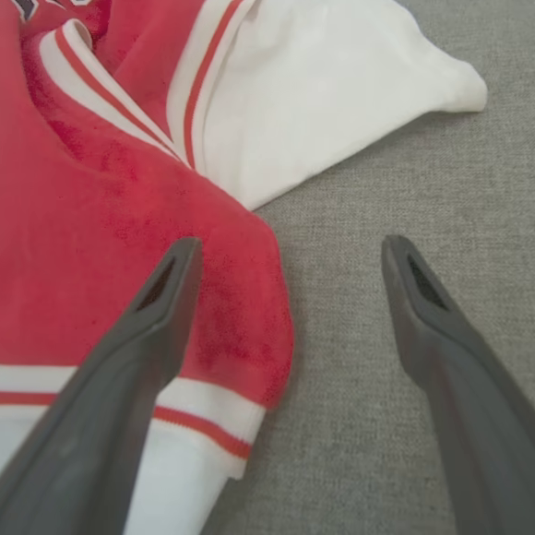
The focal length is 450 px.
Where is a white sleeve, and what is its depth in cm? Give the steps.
Position in the image: (333, 70)
Opposite edges: (205, 123), (419, 30)
Span in pixels = √((419 - 205)² + (123 - 30)²) = 233 px
Actual span ≈ 9.2 cm
Depth = focal length × actual span / span in pixels = 450 × 9.2 / 233 = 17.8 cm
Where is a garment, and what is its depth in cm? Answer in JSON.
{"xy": [190, 75], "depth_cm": 17.9}
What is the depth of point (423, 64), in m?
0.17
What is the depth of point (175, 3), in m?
0.18
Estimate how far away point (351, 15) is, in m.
0.19
